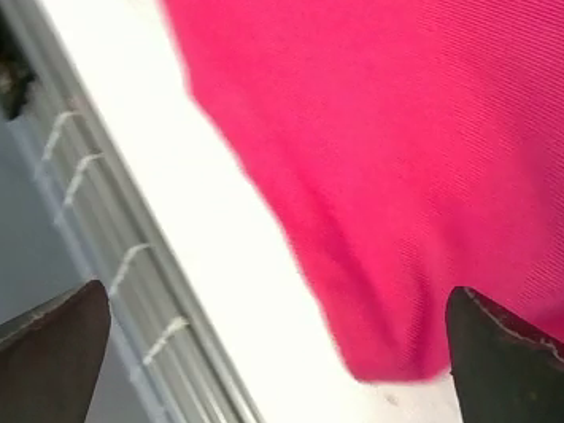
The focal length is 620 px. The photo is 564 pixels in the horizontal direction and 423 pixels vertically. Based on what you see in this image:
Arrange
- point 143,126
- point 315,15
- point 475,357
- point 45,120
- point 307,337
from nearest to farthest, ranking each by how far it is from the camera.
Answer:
point 475,357
point 315,15
point 307,337
point 143,126
point 45,120

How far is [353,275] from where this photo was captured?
0.908ft

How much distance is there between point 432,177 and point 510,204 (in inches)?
1.36

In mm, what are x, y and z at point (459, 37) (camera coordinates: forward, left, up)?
(243, -70, 68)

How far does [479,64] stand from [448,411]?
0.546 ft

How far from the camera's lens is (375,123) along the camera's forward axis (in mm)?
272

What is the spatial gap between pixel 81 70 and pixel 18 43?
12.2cm

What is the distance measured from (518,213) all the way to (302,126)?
4.38 inches

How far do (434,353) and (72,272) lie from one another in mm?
414

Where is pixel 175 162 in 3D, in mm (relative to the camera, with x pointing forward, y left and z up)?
(436, 74, 33)

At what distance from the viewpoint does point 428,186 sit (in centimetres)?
25.7

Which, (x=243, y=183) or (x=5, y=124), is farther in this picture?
(x=5, y=124)

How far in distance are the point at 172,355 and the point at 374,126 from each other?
0.282 meters

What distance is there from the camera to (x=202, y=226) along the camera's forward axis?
425mm

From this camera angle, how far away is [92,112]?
1.676 feet

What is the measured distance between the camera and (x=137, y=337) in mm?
511

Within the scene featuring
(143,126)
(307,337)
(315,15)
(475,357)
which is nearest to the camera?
(475,357)

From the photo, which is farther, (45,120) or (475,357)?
(45,120)

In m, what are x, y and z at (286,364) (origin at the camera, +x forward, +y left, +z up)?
(0.382, -0.003, -0.095)

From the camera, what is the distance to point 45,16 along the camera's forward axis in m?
0.546

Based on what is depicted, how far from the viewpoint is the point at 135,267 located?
49.8cm

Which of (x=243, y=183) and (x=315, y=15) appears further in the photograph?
(x=243, y=183)

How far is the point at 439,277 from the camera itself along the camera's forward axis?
0.829ft
